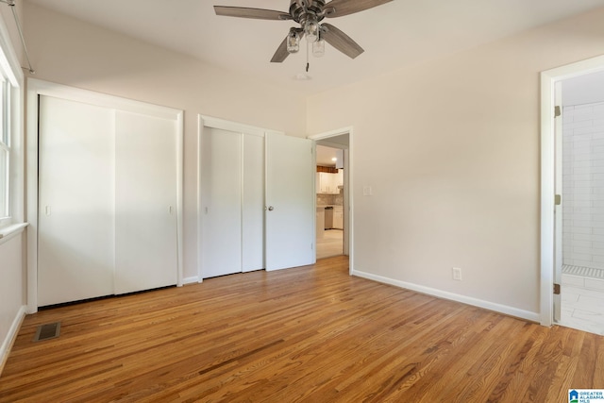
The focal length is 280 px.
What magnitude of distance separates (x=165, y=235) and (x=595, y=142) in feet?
19.8

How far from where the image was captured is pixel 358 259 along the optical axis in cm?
398

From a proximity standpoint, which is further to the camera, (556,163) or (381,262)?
(381,262)

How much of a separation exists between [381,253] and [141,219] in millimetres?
2925

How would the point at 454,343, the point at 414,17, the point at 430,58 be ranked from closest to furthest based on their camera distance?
the point at 454,343, the point at 414,17, the point at 430,58

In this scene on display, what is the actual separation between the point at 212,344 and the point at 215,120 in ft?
8.85

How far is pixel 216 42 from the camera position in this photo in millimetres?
3074

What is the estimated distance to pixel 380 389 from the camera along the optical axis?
5.24 ft

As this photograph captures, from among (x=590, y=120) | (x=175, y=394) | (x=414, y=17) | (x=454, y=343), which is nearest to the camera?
(x=175, y=394)

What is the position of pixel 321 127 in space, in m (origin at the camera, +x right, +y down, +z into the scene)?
(0.31, -1.17, 4.50)

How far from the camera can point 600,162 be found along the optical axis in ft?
13.4

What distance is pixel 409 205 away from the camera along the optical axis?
11.3 feet

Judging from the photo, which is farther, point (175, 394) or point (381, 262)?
point (381, 262)

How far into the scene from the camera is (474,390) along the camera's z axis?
160 centimetres

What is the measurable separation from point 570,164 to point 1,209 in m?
6.86

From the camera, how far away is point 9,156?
2385 millimetres

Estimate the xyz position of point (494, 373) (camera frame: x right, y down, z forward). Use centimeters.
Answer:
(120, 107, 177)

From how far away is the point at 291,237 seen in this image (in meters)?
4.42

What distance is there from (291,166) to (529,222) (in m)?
2.99

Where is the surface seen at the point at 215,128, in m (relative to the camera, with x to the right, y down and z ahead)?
(-1.15, -0.97, 3.77)

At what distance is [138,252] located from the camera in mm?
3139

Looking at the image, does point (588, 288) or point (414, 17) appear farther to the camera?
point (588, 288)

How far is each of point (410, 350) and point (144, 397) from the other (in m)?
1.68
